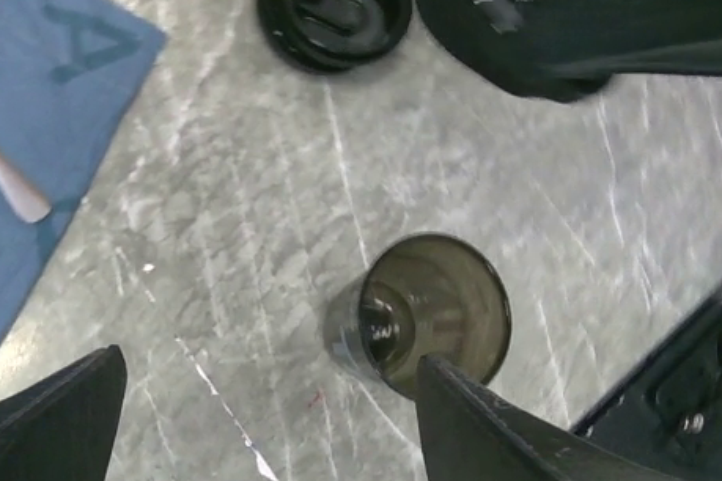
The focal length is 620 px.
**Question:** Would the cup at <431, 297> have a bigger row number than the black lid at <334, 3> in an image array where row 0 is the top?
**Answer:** yes

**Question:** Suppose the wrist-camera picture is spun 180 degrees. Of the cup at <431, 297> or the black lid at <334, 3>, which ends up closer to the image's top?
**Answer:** the cup

